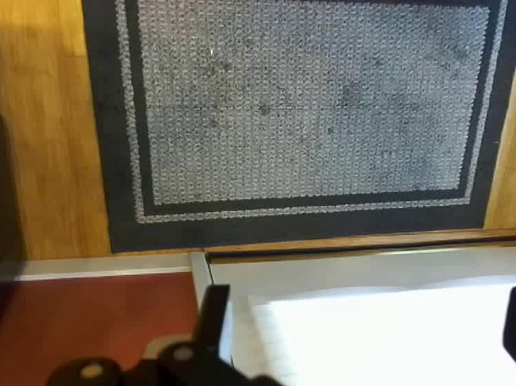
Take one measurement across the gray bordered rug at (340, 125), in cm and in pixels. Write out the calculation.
Physical size ≈ 114.8 cm
Opposite edges: (97, 125), (498, 125)
Size in the image = 498 - 97 = 401 px
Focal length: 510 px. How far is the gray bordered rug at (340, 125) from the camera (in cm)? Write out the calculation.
Depth = focal length × physical size / size in the image = 510 × 114.8 / 401 = 146.0 cm
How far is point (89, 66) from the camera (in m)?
1.210
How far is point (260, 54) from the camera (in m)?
1.289
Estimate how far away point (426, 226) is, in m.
1.627
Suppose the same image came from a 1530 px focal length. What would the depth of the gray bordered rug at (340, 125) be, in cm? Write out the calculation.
Depth = focal length × physical size / size in the image = 1530 × 114.8 / 401 = 438.0 cm
